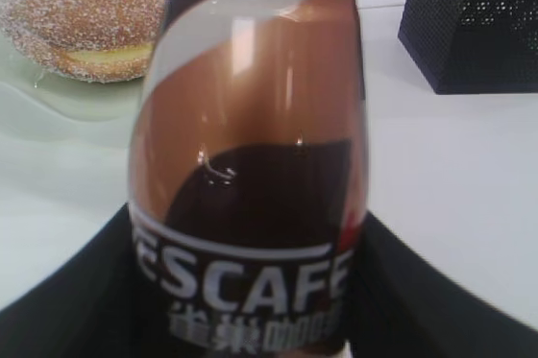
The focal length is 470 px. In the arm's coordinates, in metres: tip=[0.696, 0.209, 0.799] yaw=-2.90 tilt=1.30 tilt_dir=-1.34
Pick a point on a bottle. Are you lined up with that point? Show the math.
Bottle: at (254, 138)
Going straight down, the gripper lands at: (242, 236)
Gap right in the picture ≈ 0.000 m
Gap up in the picture ≈ -0.018 m (measured in the arm's xy plane; from this camera angle, the point appears above the landing spot)
Picture right, in the arm's axes = (cos(yaw), sin(yaw)) = (cos(-2.90), sin(-2.90)) = (-0.971, -0.239)
Picture up, in the arm's axes = (-sin(yaw), cos(yaw)) = (0.239, -0.971)
Move = gap right × picture right + gap up × picture up = 0.000 × (-0.971, -0.239) + (-0.018) × (0.239, -0.971) = (-0.004, 0.017) m
New position = tip + move = (0.696, 0.209) + (-0.004, 0.017) = (0.692, 0.226) m
Distance to move = √((-0.004)² + 0.017²) = 0.017 m
Lined up (within 0.02 m)? 0.017 < 0.02, so yes
